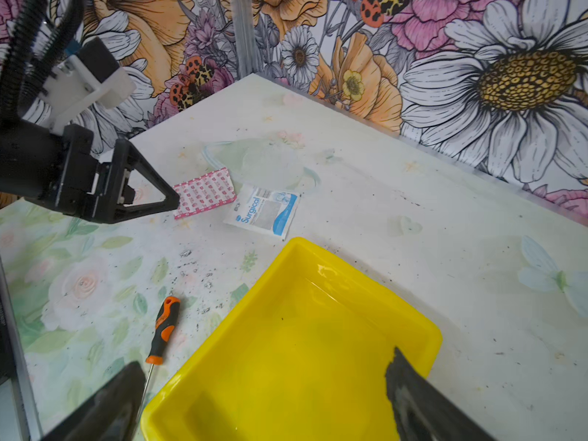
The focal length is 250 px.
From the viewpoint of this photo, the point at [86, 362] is 286mm away.
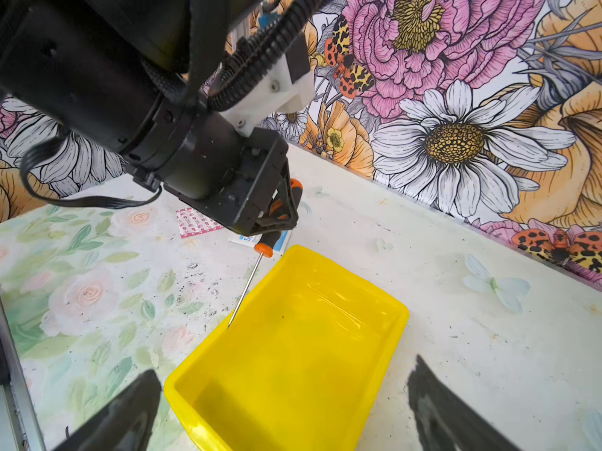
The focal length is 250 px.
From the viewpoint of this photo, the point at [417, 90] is 545mm away.
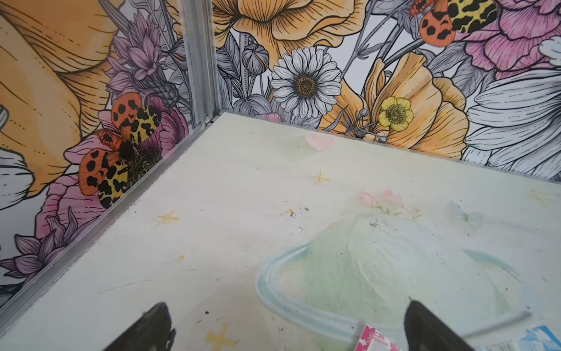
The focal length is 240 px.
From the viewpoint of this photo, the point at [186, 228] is 261mm away.
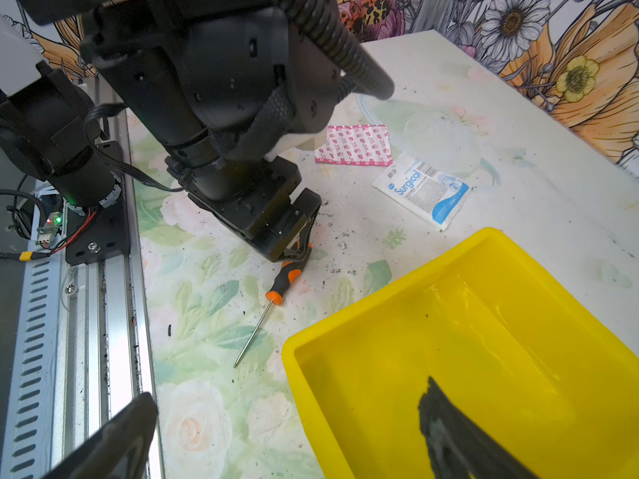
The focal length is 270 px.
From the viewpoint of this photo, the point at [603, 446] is 217mm away.
